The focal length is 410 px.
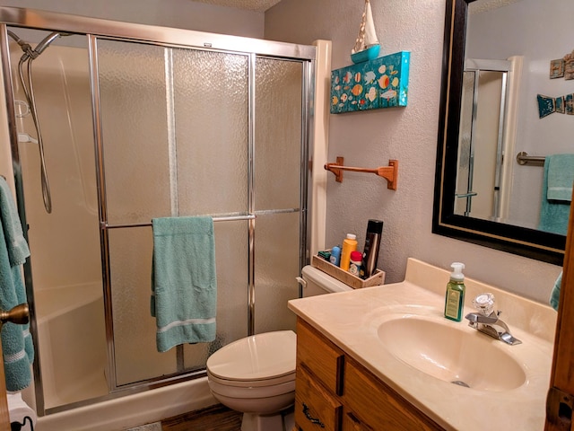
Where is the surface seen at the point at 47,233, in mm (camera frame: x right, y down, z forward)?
(-1449, 106, 2457)

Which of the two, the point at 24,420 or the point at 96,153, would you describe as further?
the point at 96,153

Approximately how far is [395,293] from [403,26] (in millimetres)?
1016

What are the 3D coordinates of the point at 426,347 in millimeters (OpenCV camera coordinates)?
(431, 409, 1253)

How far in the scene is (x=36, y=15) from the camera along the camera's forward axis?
1528 millimetres

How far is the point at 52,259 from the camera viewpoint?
250 cm

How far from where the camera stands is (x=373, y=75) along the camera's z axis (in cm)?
167

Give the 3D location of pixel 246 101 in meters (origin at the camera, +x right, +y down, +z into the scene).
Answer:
(-0.20, -0.55, 1.96)

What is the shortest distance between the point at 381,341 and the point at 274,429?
3.24 ft

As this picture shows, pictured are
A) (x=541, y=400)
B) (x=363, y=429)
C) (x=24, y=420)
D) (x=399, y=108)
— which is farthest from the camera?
(x=399, y=108)

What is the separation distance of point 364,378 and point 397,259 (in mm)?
734

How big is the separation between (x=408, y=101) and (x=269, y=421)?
149 cm

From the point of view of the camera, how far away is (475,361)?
1129 mm

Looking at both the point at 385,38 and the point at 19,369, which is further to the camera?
the point at 385,38

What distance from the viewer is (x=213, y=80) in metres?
1.89

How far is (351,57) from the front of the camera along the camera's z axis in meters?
1.80

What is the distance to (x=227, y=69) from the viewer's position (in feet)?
6.26

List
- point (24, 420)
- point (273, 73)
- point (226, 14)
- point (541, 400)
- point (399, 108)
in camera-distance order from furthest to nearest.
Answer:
point (226, 14)
point (273, 73)
point (399, 108)
point (24, 420)
point (541, 400)

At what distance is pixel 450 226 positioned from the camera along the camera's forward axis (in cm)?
142

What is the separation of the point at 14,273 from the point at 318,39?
1728 millimetres

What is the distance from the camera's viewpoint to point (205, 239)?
1.90 meters

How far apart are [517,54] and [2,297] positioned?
5.66 ft
